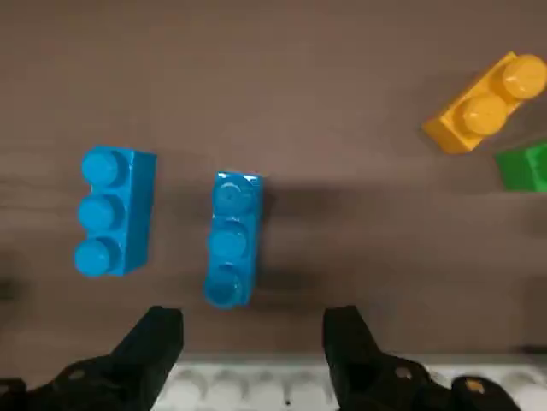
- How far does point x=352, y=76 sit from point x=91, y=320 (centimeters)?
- 30.3cm
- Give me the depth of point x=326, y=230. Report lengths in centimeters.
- 27.0cm
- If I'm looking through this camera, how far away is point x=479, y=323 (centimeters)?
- 26.7cm
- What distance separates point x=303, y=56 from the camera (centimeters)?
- 26.0cm
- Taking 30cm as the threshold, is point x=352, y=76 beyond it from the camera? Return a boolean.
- false
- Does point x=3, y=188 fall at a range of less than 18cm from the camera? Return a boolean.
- false
